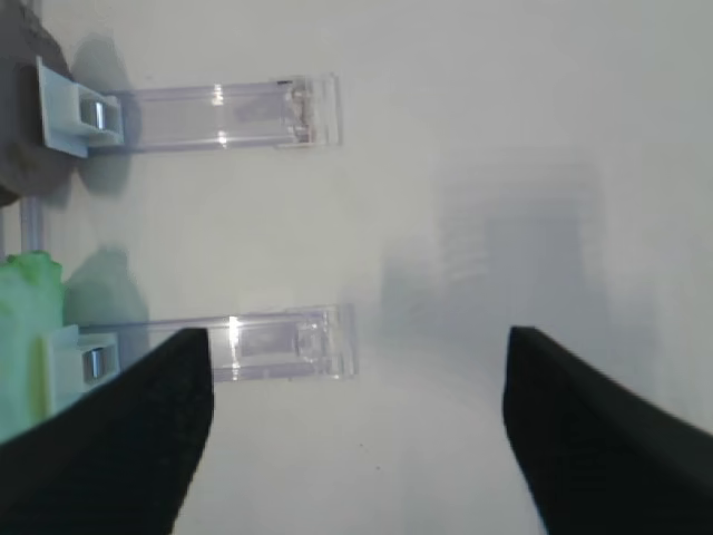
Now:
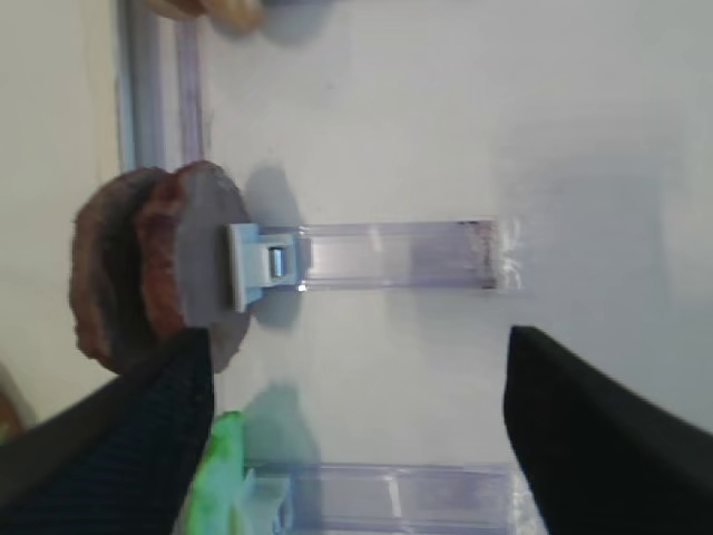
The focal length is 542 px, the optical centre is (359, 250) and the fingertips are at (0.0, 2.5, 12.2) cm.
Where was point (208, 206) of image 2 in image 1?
[13, 39]
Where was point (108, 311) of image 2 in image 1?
out of view
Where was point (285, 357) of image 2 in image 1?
[116, 222]
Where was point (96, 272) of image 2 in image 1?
out of view
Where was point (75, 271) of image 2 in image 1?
out of view
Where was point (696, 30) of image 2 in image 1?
out of view
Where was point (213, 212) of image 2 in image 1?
[19, 47]
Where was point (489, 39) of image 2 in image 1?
out of view
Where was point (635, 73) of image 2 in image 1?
out of view
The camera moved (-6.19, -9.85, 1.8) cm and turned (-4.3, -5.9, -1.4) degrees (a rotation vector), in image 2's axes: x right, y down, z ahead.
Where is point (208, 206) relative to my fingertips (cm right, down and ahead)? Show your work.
Match in image 1: (13, 39)
Lens distortion: small
Corrected for the turn = (13, 39) rotated by (4.3, 5.9, 1.4) degrees = (83, -3)
Shift in y = -3 - 206 = -209 px
Pixels from centre = -3 - 250 = -253 px
Depth = (focal length * move down - pixels from centre * move ahead) / shift = (542 * (-9.85) - (-253) * 1.8) / (-209) = (-5338.7 - (-455.4)) / (-209) = -4883.3 / (-209) = 23.4 cm
Right of the camera = (x - centre x) * depth / focal length = (208 - 359) * 23.4 / 542 = -6.5 cm
Down from the camera = (y - centre y) * depth / focal length = (206 - 250) * 23.4 / 542 = -1.9 cm
Offset = (right, down, depth) - fingertips = (-6.5, -1.9, 23.4) - (0.0, 2.5, 12.2) = (-6.5, -4.4, 11.2) cm
Would closing now pinch that exact spot? no
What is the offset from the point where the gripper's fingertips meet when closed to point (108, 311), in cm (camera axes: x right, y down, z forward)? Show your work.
Match in image 1: out of view, so can't triangulate
Depth: about 20.9 cm
Right of the camera = (x - centre x) * depth / focal length = (108 - 359) * 20.9 / 542 = -9.7 cm
Down from the camera = (y - centre y) * depth / focal length = (311 - 250) * 20.9 / 542 = 2.4 cm
Offset = (right, down, depth) - fingertips = (-9.7, 2.4, 20.9) - (0.0, 2.5, 12.2) = (-9.7, -0.1, 8.7) cm
Would closing now pinch that exact spot? no
